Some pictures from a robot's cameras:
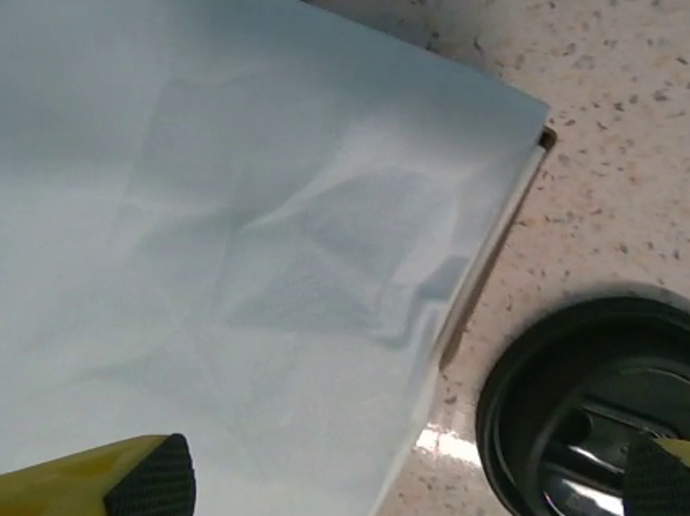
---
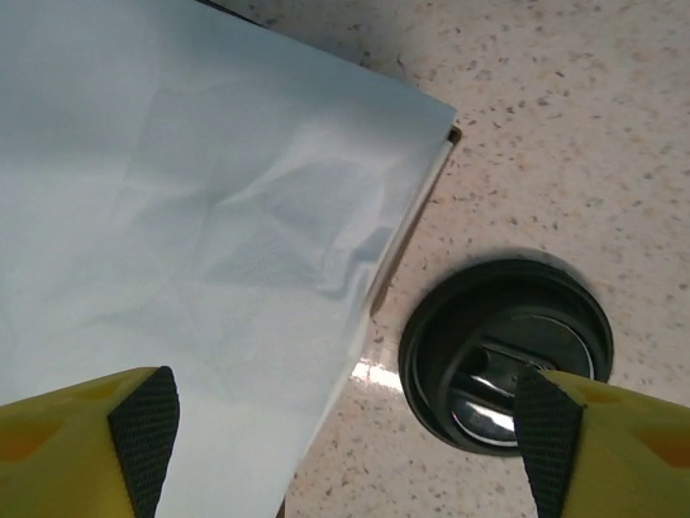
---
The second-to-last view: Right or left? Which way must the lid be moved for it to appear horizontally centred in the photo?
Left.

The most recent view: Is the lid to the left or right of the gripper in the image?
Right.

